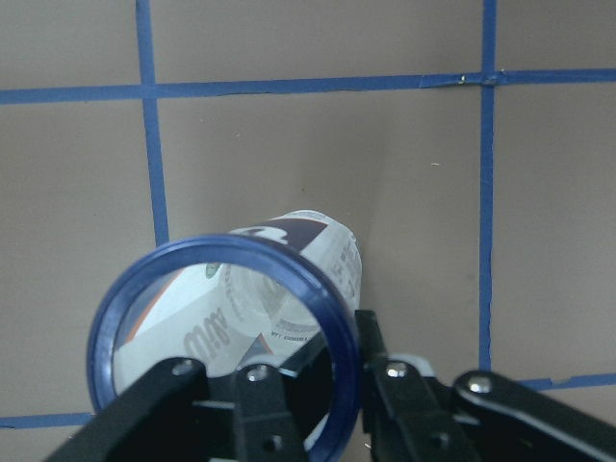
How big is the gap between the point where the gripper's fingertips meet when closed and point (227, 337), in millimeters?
49

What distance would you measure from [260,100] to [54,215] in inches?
6.52

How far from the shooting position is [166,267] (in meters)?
0.143

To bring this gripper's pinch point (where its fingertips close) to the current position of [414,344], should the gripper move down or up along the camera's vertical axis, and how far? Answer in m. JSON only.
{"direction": "down", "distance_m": 0.049}

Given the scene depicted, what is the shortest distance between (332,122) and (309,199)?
57mm

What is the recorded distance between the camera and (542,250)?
340 millimetres

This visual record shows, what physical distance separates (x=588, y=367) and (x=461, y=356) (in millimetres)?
104

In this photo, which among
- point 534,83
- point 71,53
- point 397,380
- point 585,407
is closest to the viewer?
point 397,380

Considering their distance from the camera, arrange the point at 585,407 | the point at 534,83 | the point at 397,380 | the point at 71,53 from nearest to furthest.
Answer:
the point at 397,380
the point at 71,53
the point at 534,83
the point at 585,407

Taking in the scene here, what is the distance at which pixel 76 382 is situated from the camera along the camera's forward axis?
331mm

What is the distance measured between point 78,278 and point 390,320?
9.02 inches

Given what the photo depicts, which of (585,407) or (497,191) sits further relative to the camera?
(585,407)

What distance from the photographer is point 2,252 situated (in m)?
0.317

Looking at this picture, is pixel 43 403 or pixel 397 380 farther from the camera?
pixel 43 403

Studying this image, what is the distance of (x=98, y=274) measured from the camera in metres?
0.322

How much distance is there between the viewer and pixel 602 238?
1.121ft

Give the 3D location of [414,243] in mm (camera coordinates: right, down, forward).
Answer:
(73, 10, 333)

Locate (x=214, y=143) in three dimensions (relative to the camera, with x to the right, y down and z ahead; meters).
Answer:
(-0.071, -0.060, 0.316)

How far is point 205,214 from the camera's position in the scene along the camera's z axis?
1.055 ft

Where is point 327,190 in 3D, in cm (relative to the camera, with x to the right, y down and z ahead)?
(0.9, -2.8, 32.5)

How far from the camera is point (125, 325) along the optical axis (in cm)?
15.6

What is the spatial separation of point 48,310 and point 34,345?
0.028m

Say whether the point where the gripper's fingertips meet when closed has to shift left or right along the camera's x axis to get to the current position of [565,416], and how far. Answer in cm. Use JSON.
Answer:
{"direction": "right", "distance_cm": 4.1}

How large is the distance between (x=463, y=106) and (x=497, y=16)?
66mm

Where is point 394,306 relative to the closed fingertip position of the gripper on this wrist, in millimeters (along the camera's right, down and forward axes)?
(47, 19, 179)

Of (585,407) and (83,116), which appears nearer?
(83,116)

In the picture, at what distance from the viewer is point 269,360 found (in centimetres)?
12.0
